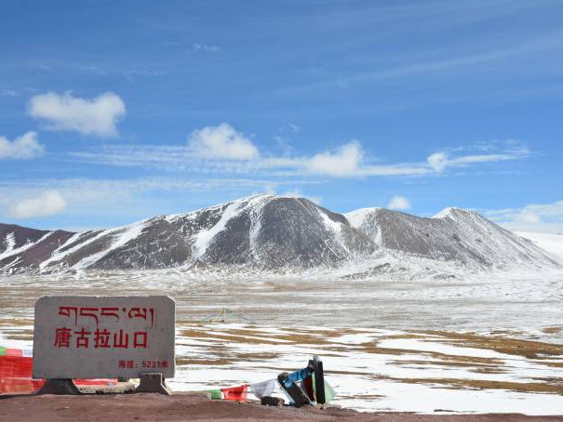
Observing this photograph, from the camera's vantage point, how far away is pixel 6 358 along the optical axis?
17223 millimetres

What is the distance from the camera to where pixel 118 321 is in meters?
16.1

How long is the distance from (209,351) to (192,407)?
21485mm

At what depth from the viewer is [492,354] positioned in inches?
1504

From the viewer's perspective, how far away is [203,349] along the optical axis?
36791 millimetres

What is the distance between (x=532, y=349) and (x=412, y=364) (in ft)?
44.1

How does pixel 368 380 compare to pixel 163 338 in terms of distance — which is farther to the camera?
pixel 368 380

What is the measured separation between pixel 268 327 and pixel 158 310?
4300 centimetres

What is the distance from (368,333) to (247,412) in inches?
1583

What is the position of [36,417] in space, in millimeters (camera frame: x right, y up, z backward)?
(-4790, -4055, -12865)

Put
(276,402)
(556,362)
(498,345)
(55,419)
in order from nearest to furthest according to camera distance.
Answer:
1. (55,419)
2. (276,402)
3. (556,362)
4. (498,345)

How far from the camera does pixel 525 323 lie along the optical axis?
64.6 metres

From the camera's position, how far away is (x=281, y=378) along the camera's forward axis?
16719mm

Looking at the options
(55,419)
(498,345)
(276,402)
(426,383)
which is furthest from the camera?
(498,345)

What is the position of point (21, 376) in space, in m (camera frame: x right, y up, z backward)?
(-6.89, -4.41, -17.44)

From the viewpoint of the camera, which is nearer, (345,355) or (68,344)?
(68,344)

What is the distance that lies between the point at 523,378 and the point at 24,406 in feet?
66.5

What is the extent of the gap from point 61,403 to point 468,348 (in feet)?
108

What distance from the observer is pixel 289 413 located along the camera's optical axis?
14459 millimetres

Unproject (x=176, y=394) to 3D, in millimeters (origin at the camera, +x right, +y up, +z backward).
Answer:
(-2573, -4501, -16055)

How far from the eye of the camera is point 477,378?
26.3 meters

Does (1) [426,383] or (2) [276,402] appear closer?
(2) [276,402]

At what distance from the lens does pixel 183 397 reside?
51.4 ft
